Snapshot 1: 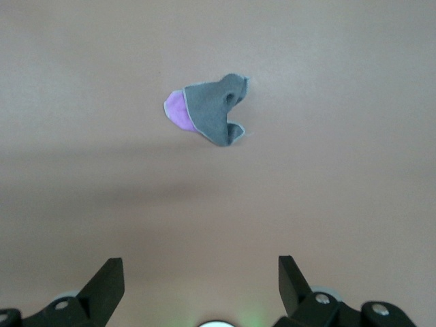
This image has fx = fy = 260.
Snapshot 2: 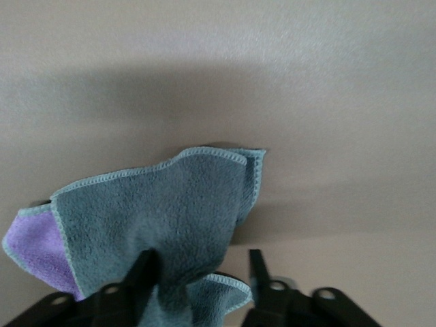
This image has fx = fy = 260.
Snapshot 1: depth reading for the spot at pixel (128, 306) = 27.3 in.
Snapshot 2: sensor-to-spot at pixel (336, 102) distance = 6.2 in.
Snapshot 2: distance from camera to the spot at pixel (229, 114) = 6.3 in.
